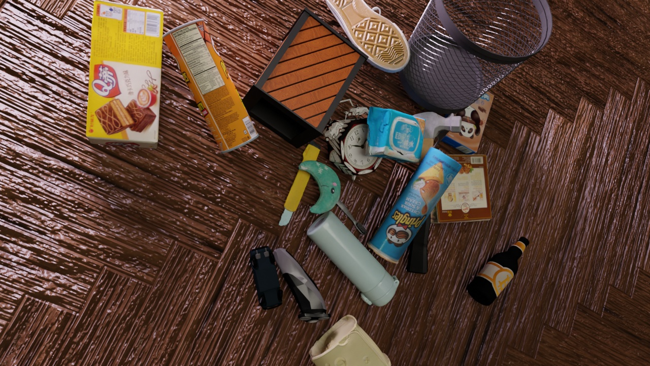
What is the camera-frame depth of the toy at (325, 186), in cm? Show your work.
Opposite edges: (309, 160), (323, 213)
Real span across the line of sight ≈ 10.4 cm
Apparent span = √((323 − 309)² + (213 − 160)²) = 55 px
Focal length ≈ 470 px
Distance = focal length × real span / apparent span = 470 × 10.4 / 55 = 88.9 cm
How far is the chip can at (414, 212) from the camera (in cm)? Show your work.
Opposite edges: (447, 155), (380, 256)
Real span across the line of sight ≈ 23.6 cm
Apparent span = √((447 − 380)² + (256 − 155)²) = 121 px
Distance = focal length × real span / apparent span = 470 × 23.6 / 121 = 91.7 cm
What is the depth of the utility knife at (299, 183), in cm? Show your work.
Opposite edges: (314, 142), (283, 226)
Real span across the line of sight ≈ 17.1 cm
Apparent span = √((314 − 283)² + (226 − 142)²) = 90 px
Distance = focal length × real span / apparent span = 470 × 17.1 / 90 = 89.3 cm
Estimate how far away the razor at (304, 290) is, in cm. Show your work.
Opposite edges: (283, 248), (313, 322)
Real span across the line of sight ≈ 14.8 cm
Apparent span = √((313 − 283)² + (322 − 248)²) = 80 px
Distance = focal length × real span / apparent span = 470 × 14.8 / 80 = 87.0 cm
